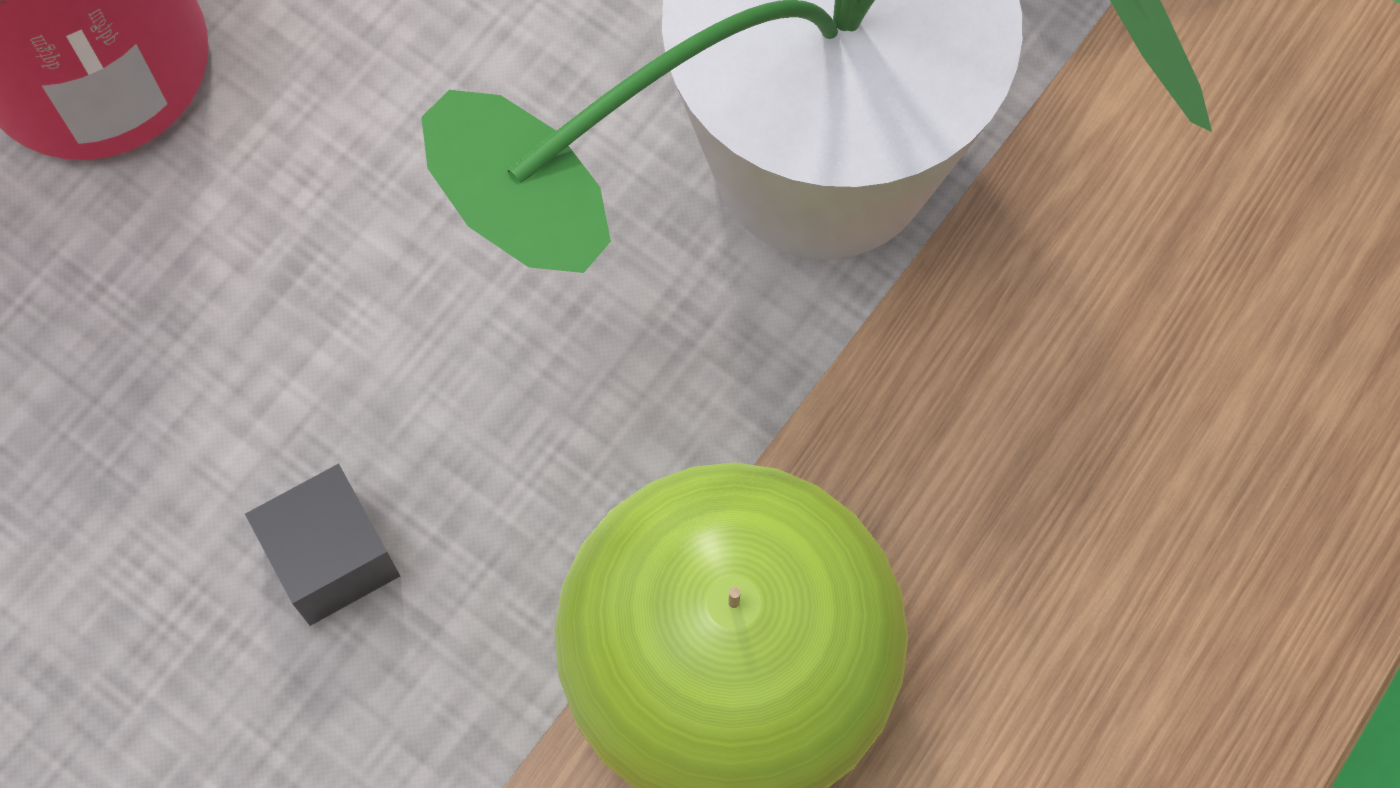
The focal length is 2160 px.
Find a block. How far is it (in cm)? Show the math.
Location: (322, 545)
Endpoints: (291, 489), (352, 601)
Size in pixels = √((352 − 291)² + (601 − 489)²) = 128 px
Physical size ≈ 3.4 cm
Distance from the camera = focal length × physical size ÷ size in pixels = 2160 × 3.4 ÷ 128 = 57.4 cm
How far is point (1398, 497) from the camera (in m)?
0.567
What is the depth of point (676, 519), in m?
0.490
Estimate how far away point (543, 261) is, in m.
0.427
